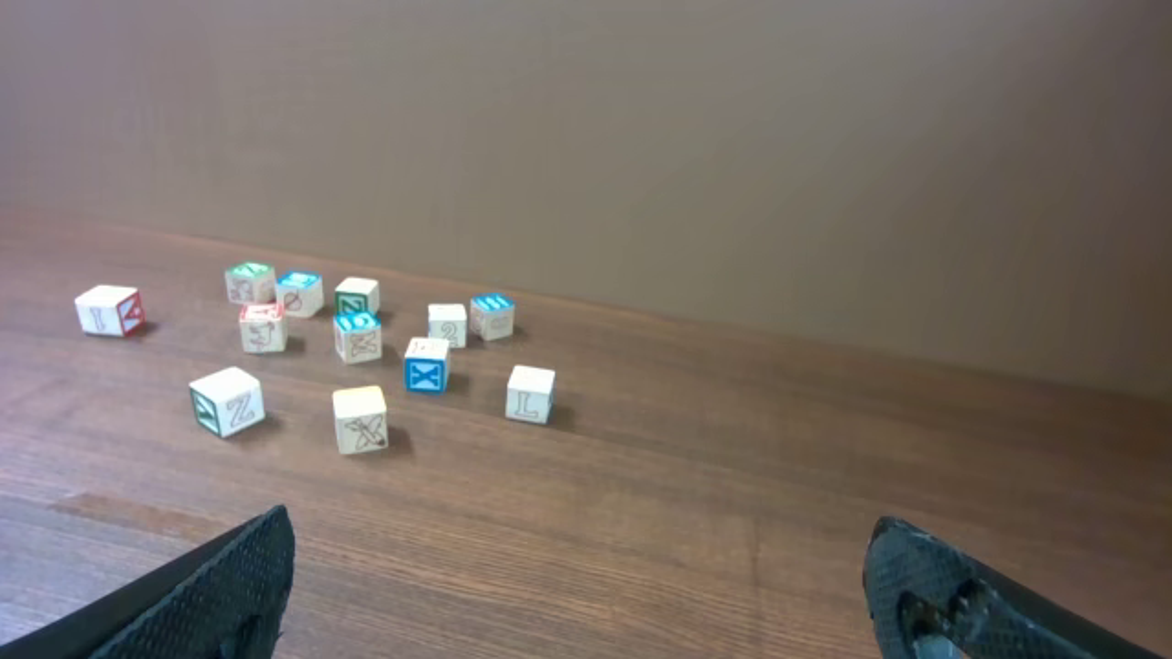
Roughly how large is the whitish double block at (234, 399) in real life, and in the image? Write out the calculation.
Physical size ≈ 4.3 cm
Opposite edges: (194, 415), (261, 389)
Size in the image = √((261 − 194)² + (415 − 389)²) = 72 px
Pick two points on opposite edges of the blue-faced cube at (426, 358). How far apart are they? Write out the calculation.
Physical size ≈ 4.2 cm
Opposite edges: (425, 392), (428, 337)
Size in the image = √((428 − 425)² + (392 − 337)²) = 55 px
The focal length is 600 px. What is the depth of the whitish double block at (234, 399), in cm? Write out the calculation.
Distance from the camera = focal length × physical size ÷ size in the image = 600 × 4.3 ÷ 72 = 35.8 cm
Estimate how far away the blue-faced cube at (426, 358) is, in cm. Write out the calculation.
Distance from the camera = focal length × physical size ÷ size in the image = 600 × 4.2 ÷ 55 = 45.8 cm
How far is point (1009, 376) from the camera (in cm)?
59.7
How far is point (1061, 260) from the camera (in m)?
0.551
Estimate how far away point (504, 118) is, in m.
0.575
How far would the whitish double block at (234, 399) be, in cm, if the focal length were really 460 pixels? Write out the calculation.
Distance from the camera = focal length × physical size ÷ size in the image = 460 × 4.3 ÷ 72 = 27.5 cm
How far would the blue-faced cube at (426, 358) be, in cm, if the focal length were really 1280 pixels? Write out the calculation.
Distance from the camera = focal length × physical size ÷ size in the image = 1280 × 4.2 ÷ 55 = 97.7 cm
